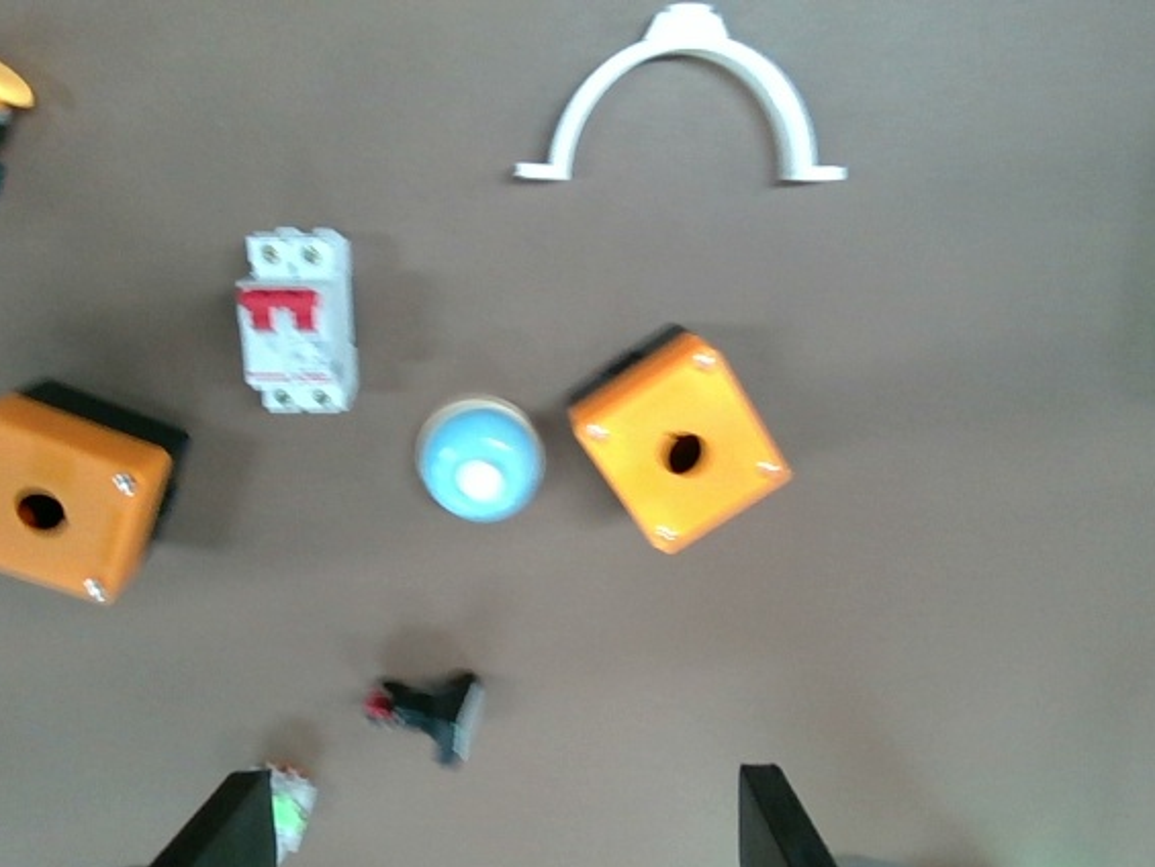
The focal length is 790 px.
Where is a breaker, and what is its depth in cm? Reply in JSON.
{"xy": [293, 301], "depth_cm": 32.7}
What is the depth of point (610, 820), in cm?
54.1
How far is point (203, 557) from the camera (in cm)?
44.2
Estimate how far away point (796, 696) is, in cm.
51.3
